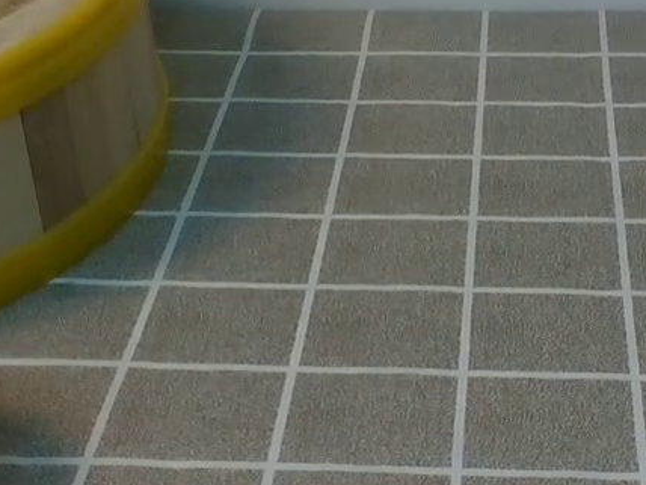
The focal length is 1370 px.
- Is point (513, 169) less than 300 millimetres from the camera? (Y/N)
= N
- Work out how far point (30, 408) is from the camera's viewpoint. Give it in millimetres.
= 377
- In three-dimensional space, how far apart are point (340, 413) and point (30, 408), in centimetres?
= 8.4
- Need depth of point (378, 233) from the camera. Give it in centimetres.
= 43.7
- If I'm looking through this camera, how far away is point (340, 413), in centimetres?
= 36.6
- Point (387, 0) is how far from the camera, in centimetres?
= 57.8
